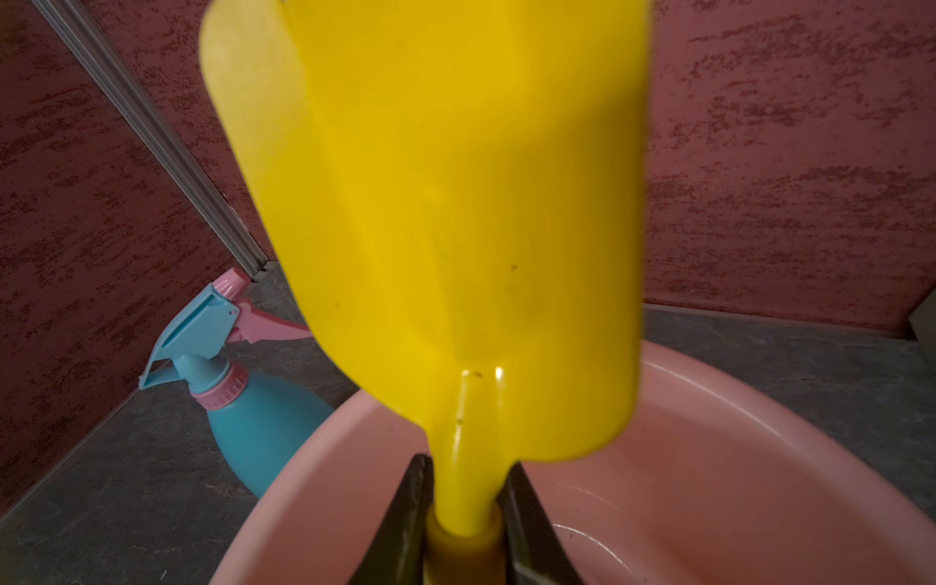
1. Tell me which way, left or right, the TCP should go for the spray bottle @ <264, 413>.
left
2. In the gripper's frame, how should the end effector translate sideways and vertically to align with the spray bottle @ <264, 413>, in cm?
Left by 14.4 centimetres and down by 9.4 centimetres.
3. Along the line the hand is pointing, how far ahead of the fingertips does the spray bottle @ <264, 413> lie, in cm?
Roughly 11.0 centimetres.
